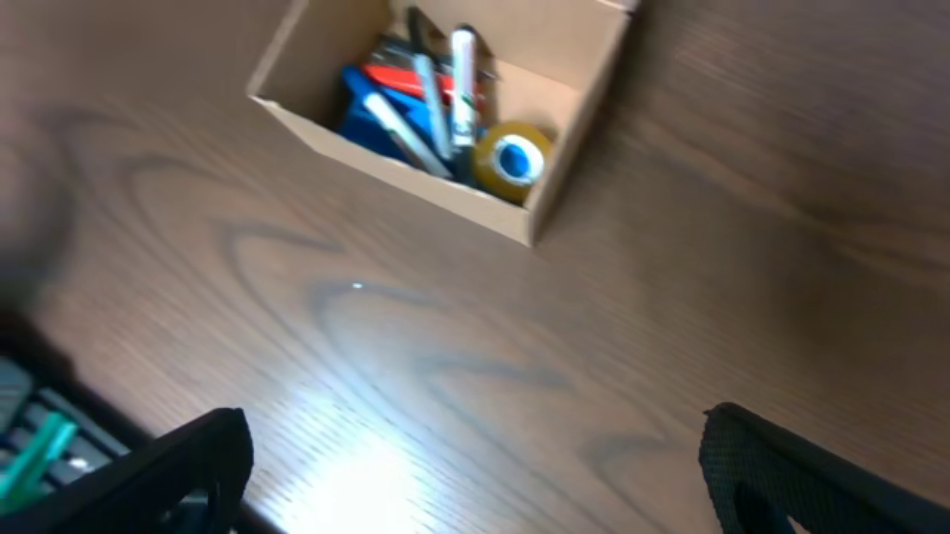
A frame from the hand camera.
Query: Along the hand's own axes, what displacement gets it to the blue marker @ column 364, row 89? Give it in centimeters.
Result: 8.1 cm left / 4.2 cm up / 30.5 cm forward
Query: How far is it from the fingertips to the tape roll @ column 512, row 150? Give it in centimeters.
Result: 27.1 cm
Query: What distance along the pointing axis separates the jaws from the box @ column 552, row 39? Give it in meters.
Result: 0.295 m
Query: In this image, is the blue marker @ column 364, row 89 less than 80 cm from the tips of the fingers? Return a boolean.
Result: true
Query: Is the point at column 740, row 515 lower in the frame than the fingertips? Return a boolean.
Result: true
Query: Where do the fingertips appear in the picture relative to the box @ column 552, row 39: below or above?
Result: below
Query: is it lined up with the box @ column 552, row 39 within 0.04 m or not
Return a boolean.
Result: false
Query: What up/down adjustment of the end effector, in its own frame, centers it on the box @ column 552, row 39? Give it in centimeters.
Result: 7.5 cm up
